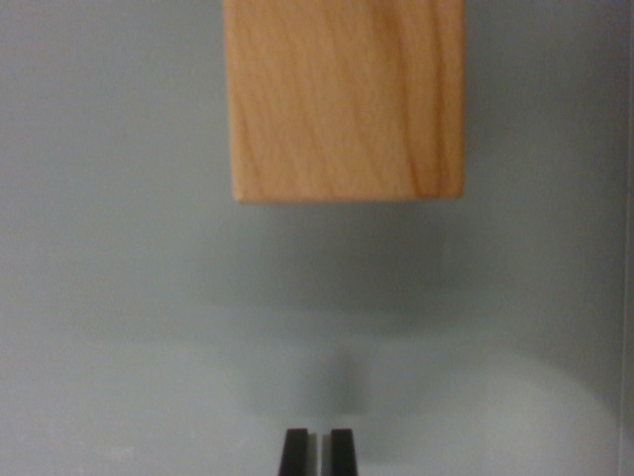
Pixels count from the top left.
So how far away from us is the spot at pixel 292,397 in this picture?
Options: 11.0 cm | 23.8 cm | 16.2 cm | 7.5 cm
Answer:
16.2 cm
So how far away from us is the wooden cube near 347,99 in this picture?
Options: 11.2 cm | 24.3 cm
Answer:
11.2 cm
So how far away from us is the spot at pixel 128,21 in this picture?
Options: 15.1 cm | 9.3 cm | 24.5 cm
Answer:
15.1 cm
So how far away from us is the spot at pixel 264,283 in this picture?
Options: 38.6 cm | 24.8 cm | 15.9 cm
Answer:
15.9 cm
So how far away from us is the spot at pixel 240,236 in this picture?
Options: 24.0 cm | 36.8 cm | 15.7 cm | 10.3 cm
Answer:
15.7 cm
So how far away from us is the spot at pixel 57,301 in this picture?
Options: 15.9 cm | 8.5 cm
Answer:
15.9 cm
